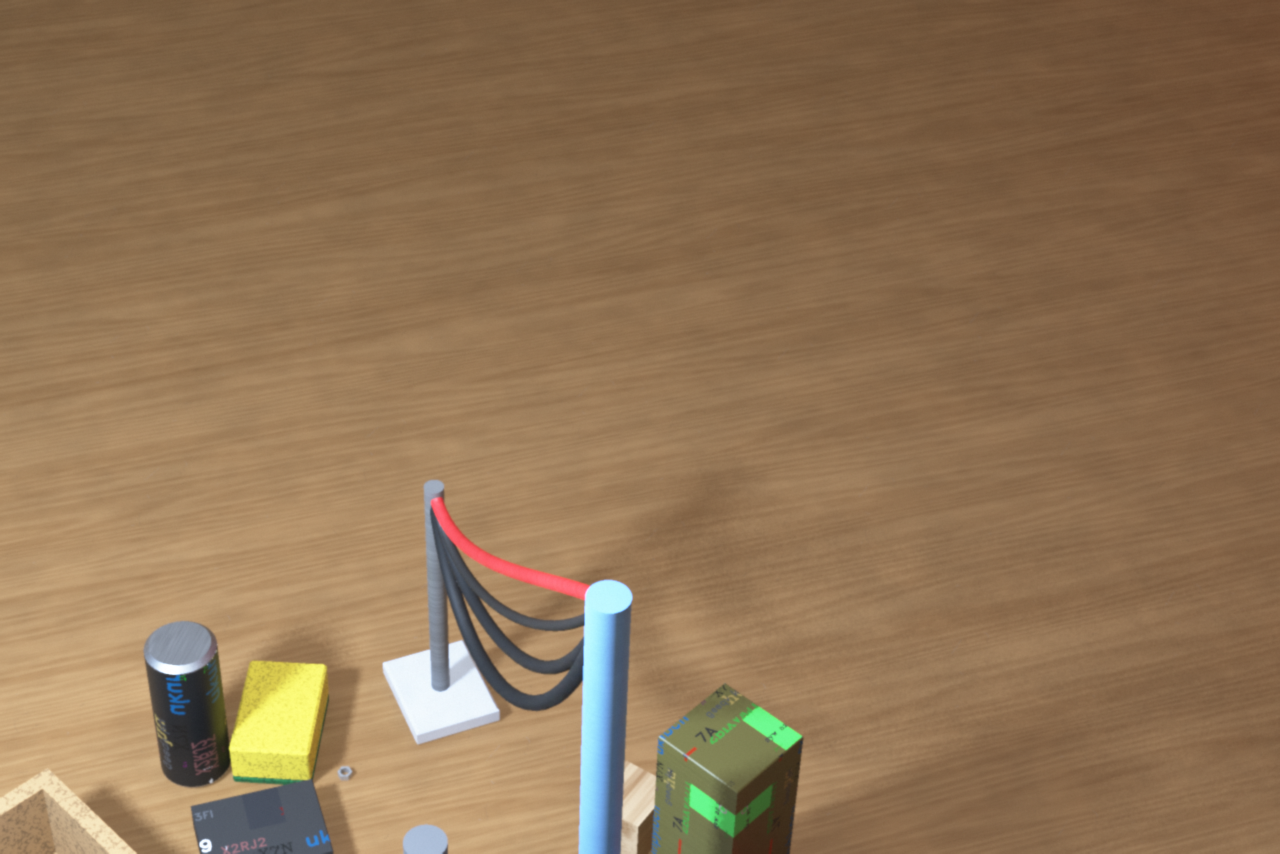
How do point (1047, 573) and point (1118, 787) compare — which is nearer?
point (1118, 787)

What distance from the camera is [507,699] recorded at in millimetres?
1638

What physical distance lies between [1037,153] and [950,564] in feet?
2.094

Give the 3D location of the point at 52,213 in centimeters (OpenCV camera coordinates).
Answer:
(-58.2, -21.2, 232.6)

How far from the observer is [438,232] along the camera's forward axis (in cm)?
232.4

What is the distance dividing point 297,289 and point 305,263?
41mm

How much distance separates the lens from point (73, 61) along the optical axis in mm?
2534

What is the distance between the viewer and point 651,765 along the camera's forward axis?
1.814 metres

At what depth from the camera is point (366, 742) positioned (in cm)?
182.2

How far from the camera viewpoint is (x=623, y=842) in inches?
68.10

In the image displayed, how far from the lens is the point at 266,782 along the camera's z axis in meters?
1.785

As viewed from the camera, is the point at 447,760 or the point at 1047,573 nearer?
the point at 447,760

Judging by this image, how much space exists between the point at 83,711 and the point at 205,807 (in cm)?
16.4

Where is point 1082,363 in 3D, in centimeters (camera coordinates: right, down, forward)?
(41.5, -6.0, 220.2)

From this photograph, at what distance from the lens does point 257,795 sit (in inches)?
68.70

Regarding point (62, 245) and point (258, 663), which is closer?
point (258, 663)

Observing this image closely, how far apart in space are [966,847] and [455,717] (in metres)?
0.404
